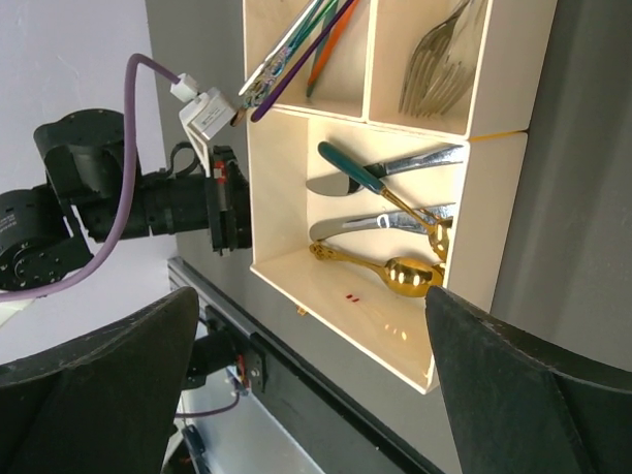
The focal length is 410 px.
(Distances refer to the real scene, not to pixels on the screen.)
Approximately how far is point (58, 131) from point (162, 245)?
2.000 ft

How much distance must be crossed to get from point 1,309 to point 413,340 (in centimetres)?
34.9

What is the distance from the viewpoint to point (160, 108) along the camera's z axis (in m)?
0.73

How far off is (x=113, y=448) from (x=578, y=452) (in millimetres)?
90

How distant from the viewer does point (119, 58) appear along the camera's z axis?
0.73 meters

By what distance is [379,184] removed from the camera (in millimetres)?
334

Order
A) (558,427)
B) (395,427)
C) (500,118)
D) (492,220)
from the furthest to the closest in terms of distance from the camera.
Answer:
(395,427) > (492,220) > (500,118) > (558,427)

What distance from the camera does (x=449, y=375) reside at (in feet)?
0.40

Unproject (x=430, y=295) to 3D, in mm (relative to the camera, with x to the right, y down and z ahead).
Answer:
(41, 21, 144)

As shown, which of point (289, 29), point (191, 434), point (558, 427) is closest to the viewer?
point (558, 427)

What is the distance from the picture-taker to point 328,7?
30.9 centimetres

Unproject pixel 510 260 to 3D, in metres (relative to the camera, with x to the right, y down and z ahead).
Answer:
(0.135, 0.017, 0.277)

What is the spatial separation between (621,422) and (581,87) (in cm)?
22.6

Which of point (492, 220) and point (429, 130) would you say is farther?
point (492, 220)

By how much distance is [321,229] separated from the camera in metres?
0.43

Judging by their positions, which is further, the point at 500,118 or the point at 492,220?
the point at 492,220

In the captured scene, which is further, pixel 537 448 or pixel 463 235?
pixel 463 235

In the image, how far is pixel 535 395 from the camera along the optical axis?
7.4 cm

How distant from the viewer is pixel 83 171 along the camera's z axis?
331 mm

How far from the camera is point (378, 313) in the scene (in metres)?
0.34

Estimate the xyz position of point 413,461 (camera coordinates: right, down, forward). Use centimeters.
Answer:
(10.0, 23.0, 40.9)

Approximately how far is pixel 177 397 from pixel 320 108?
24.3cm

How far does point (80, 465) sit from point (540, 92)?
274 millimetres
